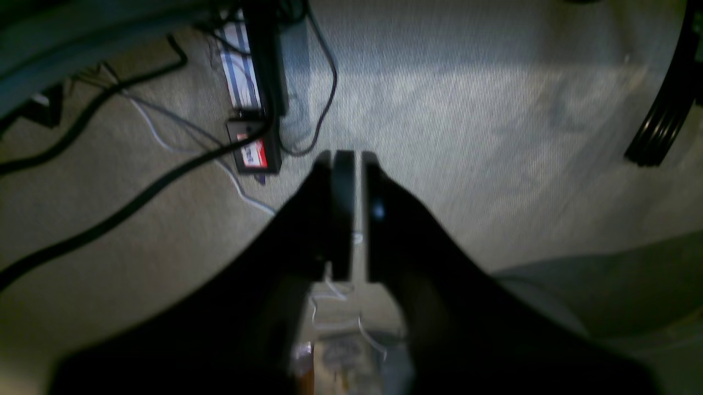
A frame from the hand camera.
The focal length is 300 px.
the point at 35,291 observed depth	103 centimetres
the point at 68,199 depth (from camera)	80 centimetres
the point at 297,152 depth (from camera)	76 centimetres
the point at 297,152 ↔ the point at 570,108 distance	68 centimetres
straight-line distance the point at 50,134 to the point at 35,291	72 centimetres
